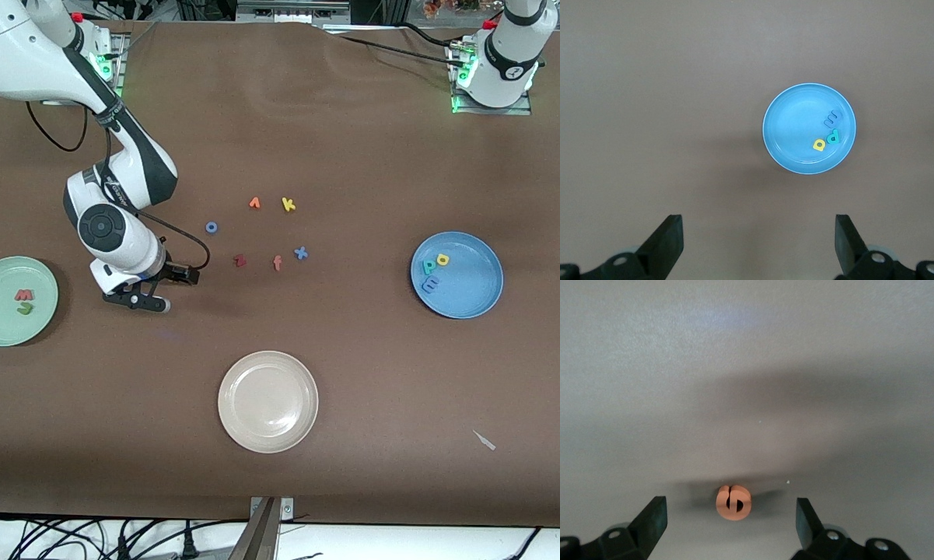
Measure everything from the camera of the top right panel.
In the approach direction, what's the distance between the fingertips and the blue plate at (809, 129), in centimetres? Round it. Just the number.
40

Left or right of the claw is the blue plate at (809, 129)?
right

